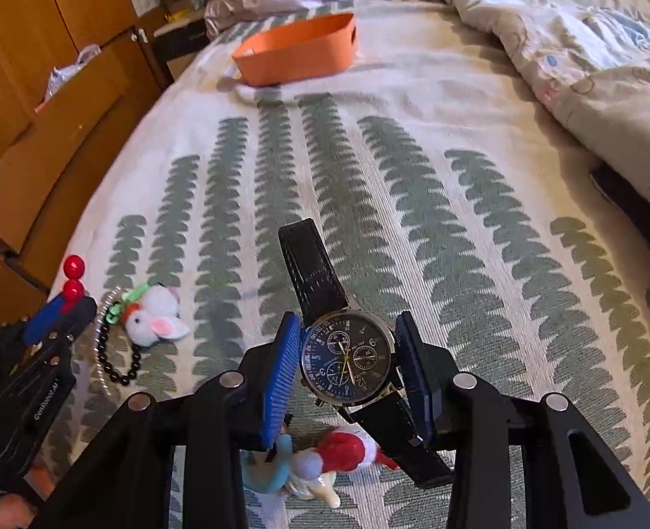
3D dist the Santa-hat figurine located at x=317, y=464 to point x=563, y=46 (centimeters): 55
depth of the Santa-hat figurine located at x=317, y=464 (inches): 5
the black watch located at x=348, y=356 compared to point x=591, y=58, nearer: black watch located at x=348, y=356
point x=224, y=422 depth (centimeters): 6
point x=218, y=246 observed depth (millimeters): 288
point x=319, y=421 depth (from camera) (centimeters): 19
